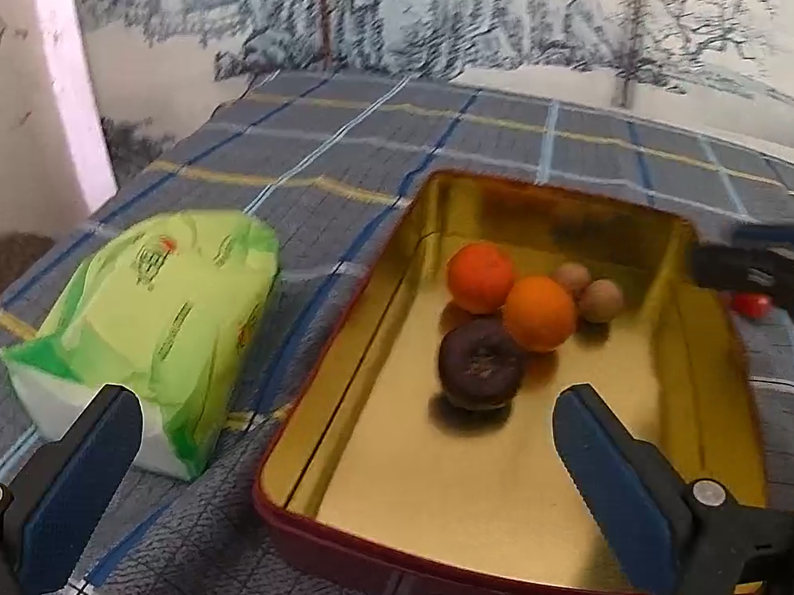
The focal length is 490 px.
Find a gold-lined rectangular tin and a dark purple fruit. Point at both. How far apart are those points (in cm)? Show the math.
Gold-lined rectangular tin: at (343, 405), depth ≈ 21.8 cm
Dark purple fruit: at (483, 361), depth ≈ 20.5 cm
Offset in the image plane ≈ 6.5 cm
Depth offset = 21.8 − 20.5 = 1.3 cm
Total distance = √(offset in the image plane² + depth offset²) = √(6.5² + 1.3²) = 6.6 cm
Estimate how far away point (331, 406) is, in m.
0.204
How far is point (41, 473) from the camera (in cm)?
6.6
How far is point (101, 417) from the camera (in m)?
0.086
